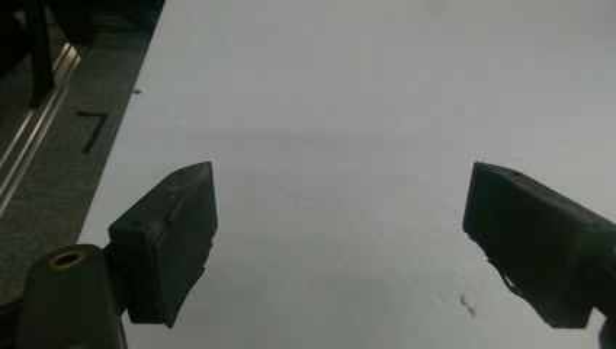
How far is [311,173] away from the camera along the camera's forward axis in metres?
0.15

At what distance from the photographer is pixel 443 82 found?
201 millimetres

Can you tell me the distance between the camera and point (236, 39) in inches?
8.15

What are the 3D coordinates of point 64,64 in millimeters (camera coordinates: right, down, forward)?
(-720, -325, 924)

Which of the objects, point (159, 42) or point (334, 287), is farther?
point (159, 42)

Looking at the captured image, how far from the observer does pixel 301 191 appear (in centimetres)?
14.5

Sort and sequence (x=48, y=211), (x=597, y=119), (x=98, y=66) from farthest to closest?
(x=98, y=66), (x=48, y=211), (x=597, y=119)

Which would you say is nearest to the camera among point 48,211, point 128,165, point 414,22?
point 128,165

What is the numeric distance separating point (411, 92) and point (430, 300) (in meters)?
0.12

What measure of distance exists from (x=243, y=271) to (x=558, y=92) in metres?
0.23

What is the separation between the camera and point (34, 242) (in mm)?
658

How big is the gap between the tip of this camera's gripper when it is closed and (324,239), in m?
0.03

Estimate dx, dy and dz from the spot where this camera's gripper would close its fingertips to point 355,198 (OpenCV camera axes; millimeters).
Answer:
(12, 9, 33)

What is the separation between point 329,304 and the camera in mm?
117

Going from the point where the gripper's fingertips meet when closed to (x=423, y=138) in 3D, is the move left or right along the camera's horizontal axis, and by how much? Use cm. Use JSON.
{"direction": "right", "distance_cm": 5.2}

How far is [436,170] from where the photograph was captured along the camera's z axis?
15.8cm

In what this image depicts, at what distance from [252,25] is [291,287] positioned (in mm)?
179

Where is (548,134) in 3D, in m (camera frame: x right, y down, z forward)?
(0.139, -0.023, 0.181)

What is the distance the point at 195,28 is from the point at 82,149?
30.31 inches

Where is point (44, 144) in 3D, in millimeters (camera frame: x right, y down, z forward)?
(-673, -77, 798)

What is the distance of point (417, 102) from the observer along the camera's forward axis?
0.613ft

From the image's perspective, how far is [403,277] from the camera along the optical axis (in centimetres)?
12.5

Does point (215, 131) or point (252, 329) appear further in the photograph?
point (215, 131)

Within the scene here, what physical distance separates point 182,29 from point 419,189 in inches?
7.11

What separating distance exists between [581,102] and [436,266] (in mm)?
167

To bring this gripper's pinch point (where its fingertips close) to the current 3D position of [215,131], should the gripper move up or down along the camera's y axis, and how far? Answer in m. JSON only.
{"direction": "up", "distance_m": 0.024}

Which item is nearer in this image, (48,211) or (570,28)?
(570,28)
